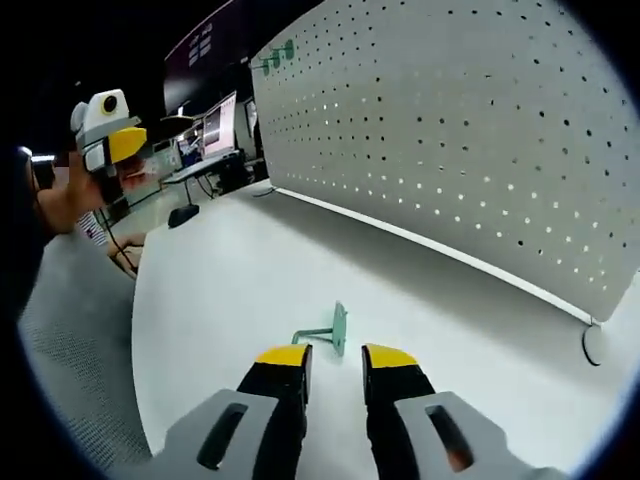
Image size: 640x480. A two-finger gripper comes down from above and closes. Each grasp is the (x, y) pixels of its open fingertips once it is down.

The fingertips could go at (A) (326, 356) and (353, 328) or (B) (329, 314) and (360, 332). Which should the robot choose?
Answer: B

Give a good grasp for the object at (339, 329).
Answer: [[320, 332], [361, 331]]

